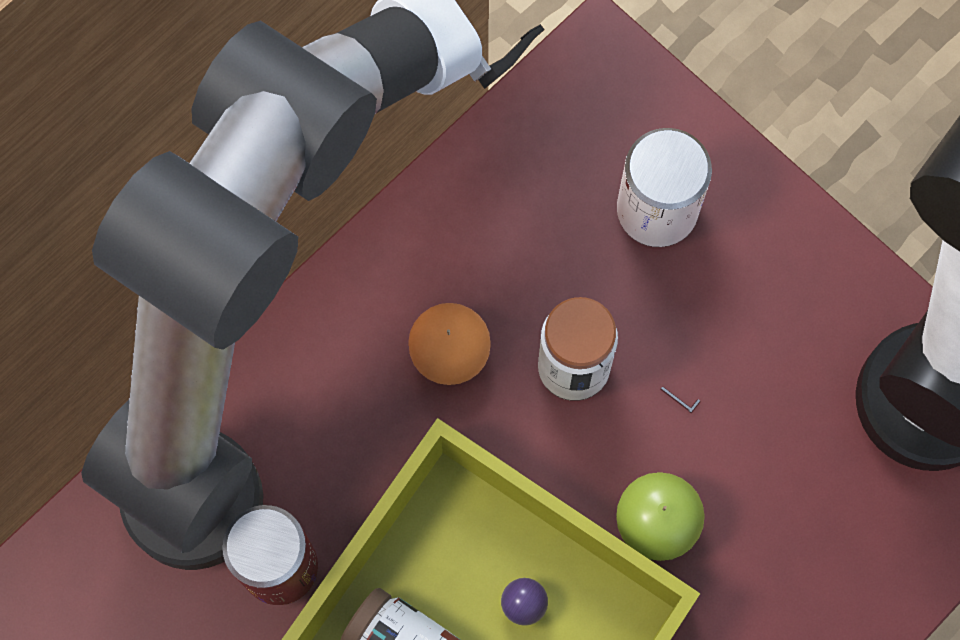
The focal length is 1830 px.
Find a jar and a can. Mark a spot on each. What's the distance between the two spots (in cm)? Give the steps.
Jar: at (577, 348), depth ≈ 149.9 cm
Can: at (663, 186), depth ≈ 154.8 cm
Difference in the image plane ≈ 15.6 cm
Depth difference = 154.8 - 149.9 = 4.9 cm
Straight-line distance = √(difference in the image plane² + depth difference²) = √(15.6² + 4.9²) = 16.4 cm
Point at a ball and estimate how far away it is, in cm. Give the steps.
Location: (524, 601)
Edges: (524, 578), (524, 625)
Apparent size = 625 - 578 = 47 px
Actual size ≈ 3.9 cm
Depth = focal length × actual size / apparent size = 1830 × 3.9 / 47 = 151.9 cm
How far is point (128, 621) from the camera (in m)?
1.559
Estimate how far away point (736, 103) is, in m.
2.417
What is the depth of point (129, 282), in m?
1.186
